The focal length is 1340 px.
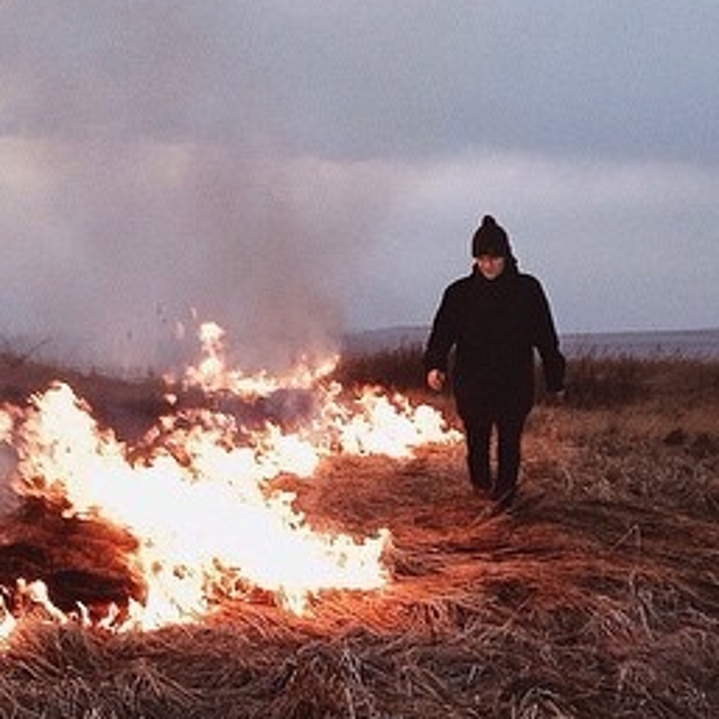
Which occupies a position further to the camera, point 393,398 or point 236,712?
point 393,398

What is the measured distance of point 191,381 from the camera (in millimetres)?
21636

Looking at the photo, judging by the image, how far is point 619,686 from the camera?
5502 mm

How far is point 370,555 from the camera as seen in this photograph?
754 cm

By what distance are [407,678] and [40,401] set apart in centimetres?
488

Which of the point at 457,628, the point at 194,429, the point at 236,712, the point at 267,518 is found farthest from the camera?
the point at 194,429

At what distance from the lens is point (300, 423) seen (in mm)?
15800

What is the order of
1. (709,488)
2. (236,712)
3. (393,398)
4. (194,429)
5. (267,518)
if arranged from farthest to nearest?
(393,398) > (194,429) > (709,488) > (267,518) > (236,712)

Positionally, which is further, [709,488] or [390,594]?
[709,488]

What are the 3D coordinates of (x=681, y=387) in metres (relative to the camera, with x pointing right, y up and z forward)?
(6.43, -0.60, 27.16)

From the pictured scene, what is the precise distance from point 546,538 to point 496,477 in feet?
5.17

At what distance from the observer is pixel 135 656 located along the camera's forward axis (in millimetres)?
5551

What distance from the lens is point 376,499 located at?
34.7 feet

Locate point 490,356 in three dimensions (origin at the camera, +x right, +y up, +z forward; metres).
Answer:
(0.93, 0.00, 9.64)

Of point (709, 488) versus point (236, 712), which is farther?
point (709, 488)

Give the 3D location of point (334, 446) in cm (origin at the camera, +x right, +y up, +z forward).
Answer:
(-27, -94, 1438)

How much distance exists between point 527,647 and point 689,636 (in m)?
0.82

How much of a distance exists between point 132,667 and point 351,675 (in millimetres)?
878

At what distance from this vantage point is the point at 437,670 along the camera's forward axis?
5.53m

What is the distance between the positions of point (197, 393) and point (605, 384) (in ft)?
31.8

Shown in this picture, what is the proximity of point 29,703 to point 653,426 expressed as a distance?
15.1 m

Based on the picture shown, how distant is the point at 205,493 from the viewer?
7852 mm

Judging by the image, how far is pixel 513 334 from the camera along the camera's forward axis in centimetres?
971
